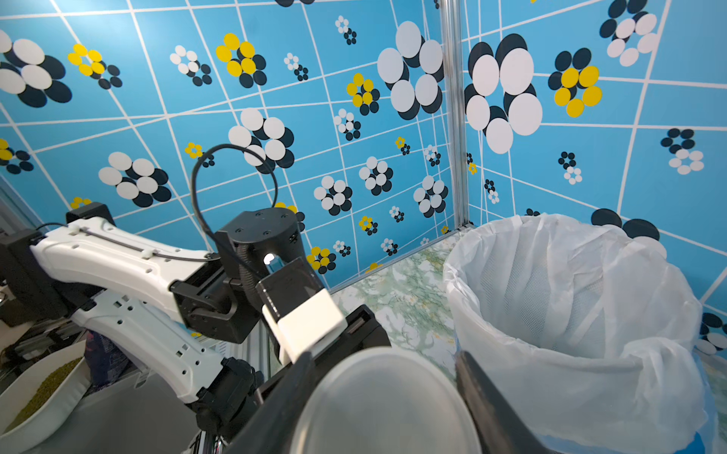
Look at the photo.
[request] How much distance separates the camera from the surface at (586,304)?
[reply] 38.0 centimetres
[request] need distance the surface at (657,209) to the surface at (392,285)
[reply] 56.4 centimetres
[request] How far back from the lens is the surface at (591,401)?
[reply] 21.7 centimetres
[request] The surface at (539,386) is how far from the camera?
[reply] 23.6 centimetres
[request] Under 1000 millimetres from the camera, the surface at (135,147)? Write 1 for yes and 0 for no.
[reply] 1
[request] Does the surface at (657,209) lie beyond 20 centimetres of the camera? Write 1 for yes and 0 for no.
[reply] 1
